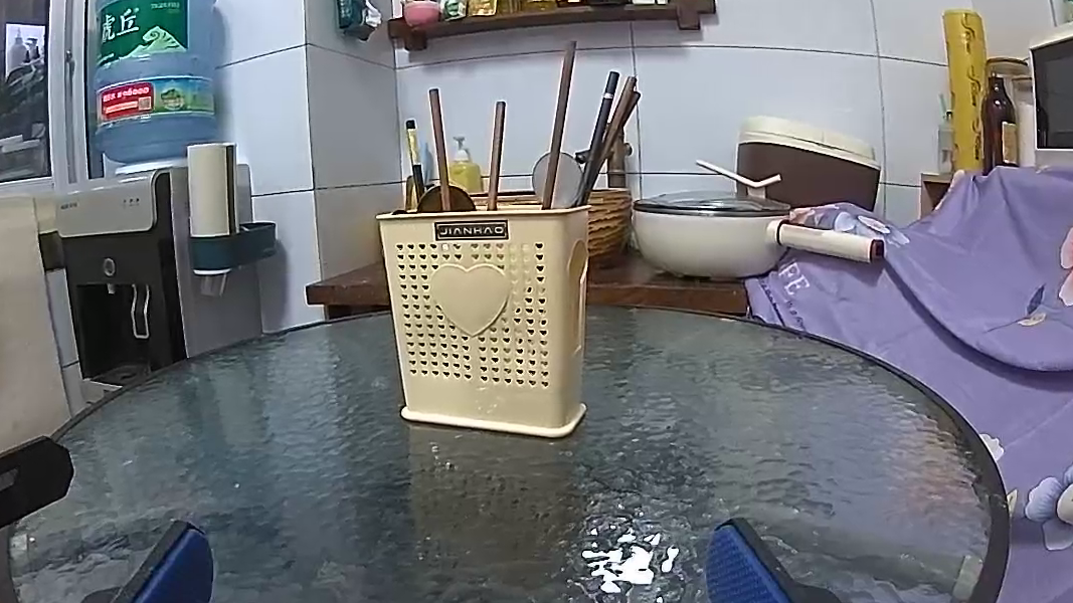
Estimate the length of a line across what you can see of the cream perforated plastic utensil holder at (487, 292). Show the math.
Actual size ~ 15.4 cm
Edges: (483, 211), (490, 429)
Size in the image = sqrt((490 - 483)**2 + (429 - 211)**2) = 218 px
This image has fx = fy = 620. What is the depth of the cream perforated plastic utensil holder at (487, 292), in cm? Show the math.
Depth = focal length * actual size / size in the image = 620 * 15.4 / 218 = 43.8 cm
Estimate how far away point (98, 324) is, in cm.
112.3
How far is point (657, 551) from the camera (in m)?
0.28
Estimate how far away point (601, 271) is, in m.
1.07
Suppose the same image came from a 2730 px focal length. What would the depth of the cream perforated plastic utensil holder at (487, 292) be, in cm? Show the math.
Depth = focal length * actual size / size in the image = 2730 * 15.4 / 218 = 192.9 cm
